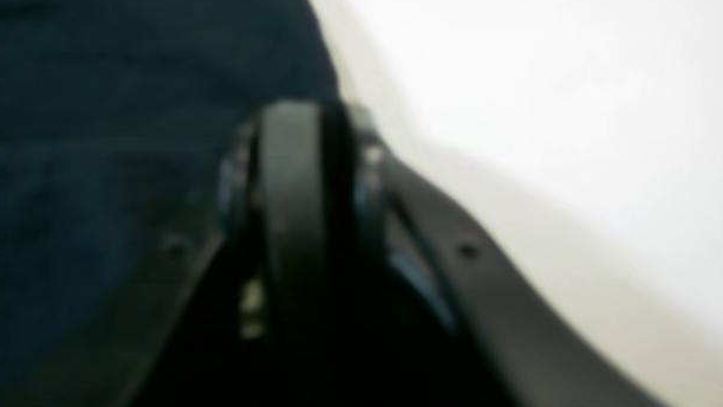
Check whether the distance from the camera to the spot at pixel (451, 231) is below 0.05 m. nope
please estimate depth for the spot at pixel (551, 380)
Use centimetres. Its depth is about 6.3 cm.
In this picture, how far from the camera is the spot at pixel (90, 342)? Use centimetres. Roughly 6.7 cm.
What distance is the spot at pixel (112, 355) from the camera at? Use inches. Maybe 2.6 in.
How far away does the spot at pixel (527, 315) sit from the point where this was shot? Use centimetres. Around 7.2 cm.
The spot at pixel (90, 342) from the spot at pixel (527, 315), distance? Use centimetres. About 4.7 cm, straight-line.
